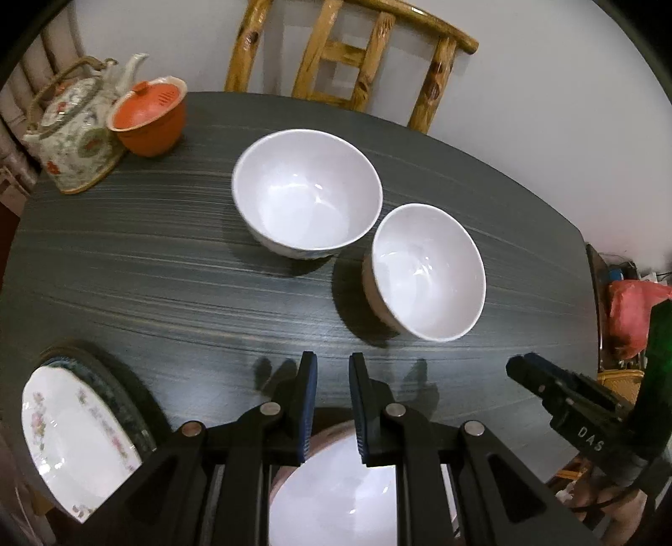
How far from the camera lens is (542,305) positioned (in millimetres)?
311

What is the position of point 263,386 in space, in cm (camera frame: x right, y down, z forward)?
(-5.5, 7.8, 19.3)

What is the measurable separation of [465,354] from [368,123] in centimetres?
31.2

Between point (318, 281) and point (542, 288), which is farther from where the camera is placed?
point (542, 288)

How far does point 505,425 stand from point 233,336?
13.49 inches

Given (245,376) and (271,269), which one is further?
(271,269)

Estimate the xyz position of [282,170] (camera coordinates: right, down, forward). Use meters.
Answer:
(-0.044, -0.105, 0.208)

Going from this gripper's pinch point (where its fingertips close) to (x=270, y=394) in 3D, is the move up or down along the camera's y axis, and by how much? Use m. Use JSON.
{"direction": "down", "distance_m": 0.051}

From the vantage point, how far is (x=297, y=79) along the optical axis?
32.3cm

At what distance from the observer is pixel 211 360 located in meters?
0.187

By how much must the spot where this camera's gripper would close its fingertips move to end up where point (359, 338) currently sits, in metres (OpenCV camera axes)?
(0.024, 0.008, 0.093)

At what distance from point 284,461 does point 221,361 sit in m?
0.147

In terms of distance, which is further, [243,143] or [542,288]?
[542,288]

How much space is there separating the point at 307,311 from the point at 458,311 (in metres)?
0.134

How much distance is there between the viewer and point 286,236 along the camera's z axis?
0.726 ft

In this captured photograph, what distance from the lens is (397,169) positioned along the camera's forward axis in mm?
283

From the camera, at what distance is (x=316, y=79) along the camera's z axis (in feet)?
1.300

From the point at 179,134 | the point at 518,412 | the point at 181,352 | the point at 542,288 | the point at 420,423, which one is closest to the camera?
the point at 420,423

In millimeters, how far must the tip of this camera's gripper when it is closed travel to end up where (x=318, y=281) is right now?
104

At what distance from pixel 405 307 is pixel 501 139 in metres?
0.518

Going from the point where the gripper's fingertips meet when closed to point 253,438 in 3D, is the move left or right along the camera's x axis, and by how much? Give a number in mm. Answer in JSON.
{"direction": "left", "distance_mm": 22}

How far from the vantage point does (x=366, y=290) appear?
196 millimetres

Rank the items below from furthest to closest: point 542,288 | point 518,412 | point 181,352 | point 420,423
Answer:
point 542,288
point 518,412
point 181,352
point 420,423

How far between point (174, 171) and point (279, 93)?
385 mm

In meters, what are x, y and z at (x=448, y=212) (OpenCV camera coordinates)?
(0.145, -0.095, 0.289)

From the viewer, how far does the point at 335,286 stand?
0.228 m

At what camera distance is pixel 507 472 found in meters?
0.043
